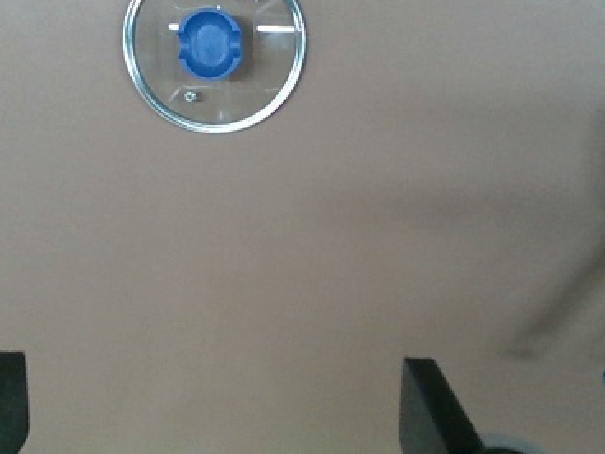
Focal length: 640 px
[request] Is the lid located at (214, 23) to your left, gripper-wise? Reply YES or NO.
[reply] YES
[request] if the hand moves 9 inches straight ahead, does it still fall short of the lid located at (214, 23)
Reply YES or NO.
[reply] YES
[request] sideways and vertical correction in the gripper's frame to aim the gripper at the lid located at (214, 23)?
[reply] left by 1.0 inches, then up by 5.5 inches
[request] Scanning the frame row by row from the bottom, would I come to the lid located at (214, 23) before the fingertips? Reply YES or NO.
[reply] NO
